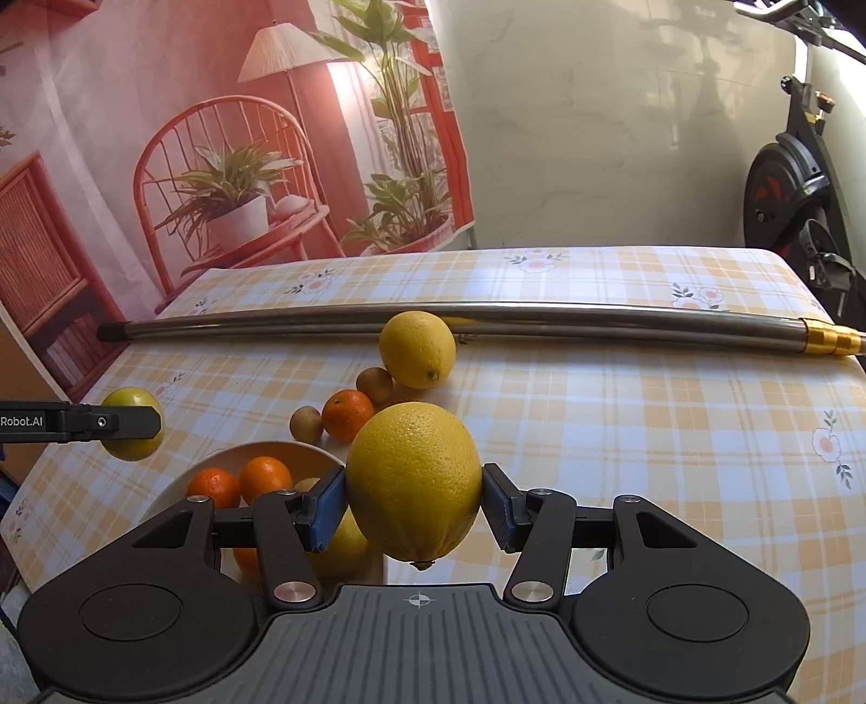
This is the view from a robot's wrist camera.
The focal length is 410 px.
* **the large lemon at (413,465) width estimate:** 44 mm
